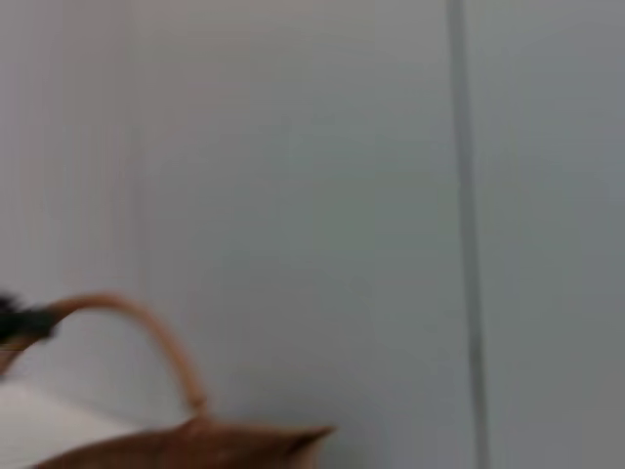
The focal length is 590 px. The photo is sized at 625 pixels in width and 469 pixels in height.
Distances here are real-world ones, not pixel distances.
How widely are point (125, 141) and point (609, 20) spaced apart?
18.74 inches

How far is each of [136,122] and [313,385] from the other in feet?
1.093

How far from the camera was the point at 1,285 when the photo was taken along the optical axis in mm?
793

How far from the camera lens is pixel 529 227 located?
41.7cm

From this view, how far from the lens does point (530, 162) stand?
412 millimetres

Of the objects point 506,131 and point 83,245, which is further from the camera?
point 83,245

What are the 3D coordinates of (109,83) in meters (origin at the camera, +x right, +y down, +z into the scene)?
(-0.226, -0.165, 0.644)

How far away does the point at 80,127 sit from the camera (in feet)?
2.205

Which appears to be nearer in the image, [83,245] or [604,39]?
[604,39]

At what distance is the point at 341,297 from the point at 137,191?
0.267 m

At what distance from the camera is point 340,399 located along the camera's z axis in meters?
0.523

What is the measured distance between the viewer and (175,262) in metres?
0.620

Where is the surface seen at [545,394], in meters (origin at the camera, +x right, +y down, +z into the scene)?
(0.161, 0.113, 0.425)

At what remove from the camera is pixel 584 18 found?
384 mm

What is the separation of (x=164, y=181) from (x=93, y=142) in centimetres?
10.9

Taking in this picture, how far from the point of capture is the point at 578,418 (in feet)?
1.357
